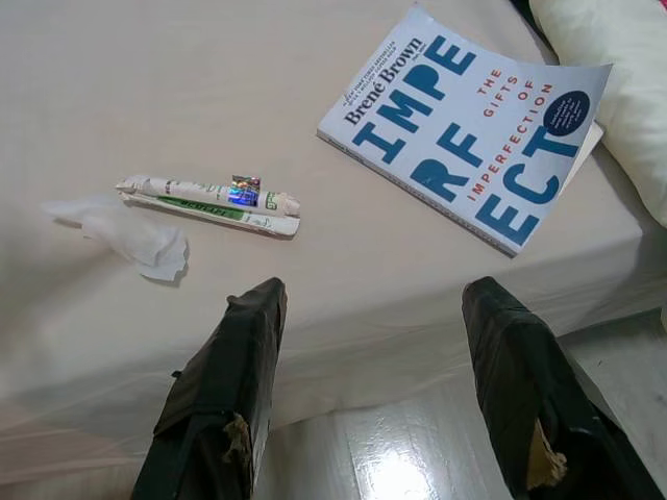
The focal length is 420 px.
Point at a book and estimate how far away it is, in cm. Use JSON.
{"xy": [477, 130], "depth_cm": 34.0}
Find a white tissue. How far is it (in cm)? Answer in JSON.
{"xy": [151, 245], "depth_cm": 32.3}
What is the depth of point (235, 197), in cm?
32.3
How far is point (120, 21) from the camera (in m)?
0.42
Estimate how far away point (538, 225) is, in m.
0.31
